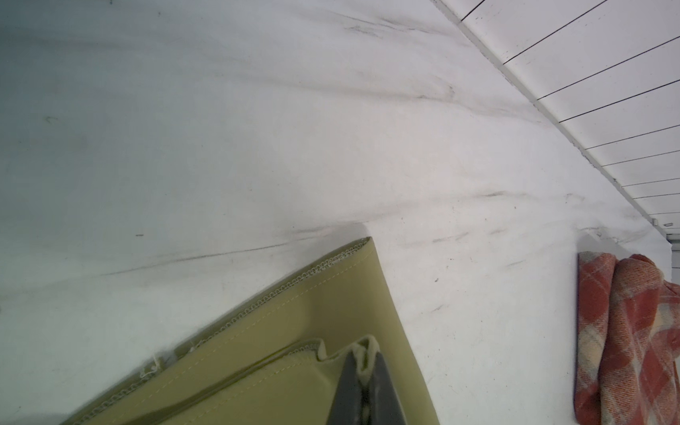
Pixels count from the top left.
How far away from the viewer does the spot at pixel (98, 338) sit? roughly 13.1 centimetres
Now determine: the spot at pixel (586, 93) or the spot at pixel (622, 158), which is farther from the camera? the spot at pixel (622, 158)
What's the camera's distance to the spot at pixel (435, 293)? roughly 22.0 centimetres
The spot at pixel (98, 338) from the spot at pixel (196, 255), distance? roughly 5.0 centimetres
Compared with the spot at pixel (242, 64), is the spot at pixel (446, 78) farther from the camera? yes
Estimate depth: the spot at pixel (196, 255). roughly 15.0 centimetres
